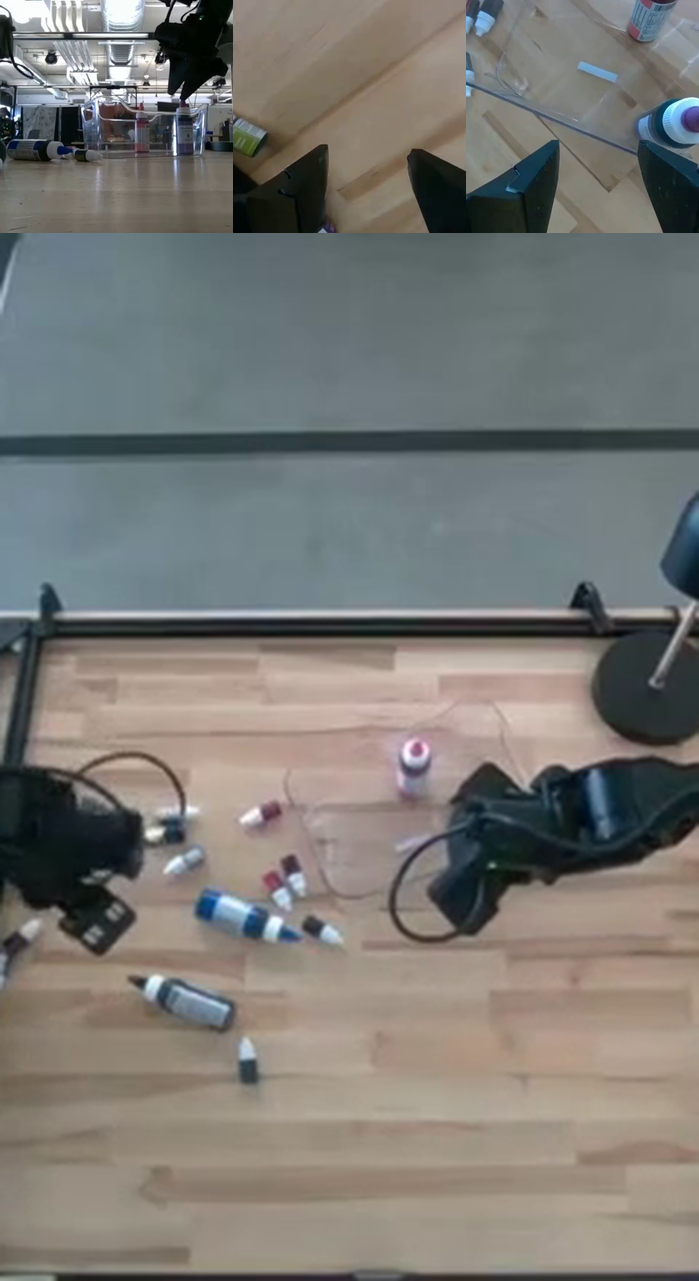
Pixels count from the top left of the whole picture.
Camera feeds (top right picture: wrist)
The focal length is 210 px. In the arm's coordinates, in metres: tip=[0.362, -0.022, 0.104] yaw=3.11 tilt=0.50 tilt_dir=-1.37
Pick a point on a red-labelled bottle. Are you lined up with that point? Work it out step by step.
Red-labelled bottle: pixel (650, 19)
Spot straight below the gripper: (607, 147)
Error right in the picture: about 0.039 m
Error up in the picture: about 0.113 m
Picture right, in the arm's axes = (cos(yaw), sin(yaw)) = (cos(3.11), sin(3.11)) = (-1.000, 0.032)
Picture up, in the arm's axes = (-sin(yaw), cos(yaw)) = (-0.032, -1.000)
Move = error right * picture right + error up * picture up = 0.039 * (-1.000, 0.032) + 0.113 * (-0.032, -1.000) = (-0.043, -0.112) m
New position = tip + move = (0.362, -0.022) + (-0.043, -0.112) = (0.319, -0.134) m
Distance to move = sqrt((-0.043)^2 + (-0.112)^2) = 0.120 m
Lined up (within 0.02 m)? 0.120 >= 0.02, so no
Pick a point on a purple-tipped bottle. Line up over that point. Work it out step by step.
Purple-tipped bottle: pixel (681, 121)
Spot straight below the gripper: (607, 147)
Error right in the picture: about 0.044 m
Error up in the picture: about 0.016 m
Picture right, in the arm's axes = (cos(yaw), sin(yaw)) = (cos(3.11), sin(3.11)) = (-1.000, 0.032)
Picture up, in the arm's axes = (-sin(yaw), cos(yaw)) = (-0.032, -1.000)
Move = error right * picture right + error up * picture up = 0.044 * (-1.000, 0.032) + 0.016 * (-0.032, -1.000) = (-0.045, -0.015) m
New position = tip + move = (0.362, -0.022) + (-0.045, -0.015) = (0.317, -0.037) m
Distance to move = sqrt((-0.045)^2 + (-0.015)^2) = 0.047 m
Lined up before the move (within 0.02 m)? 0.047 >= 0.02, so no
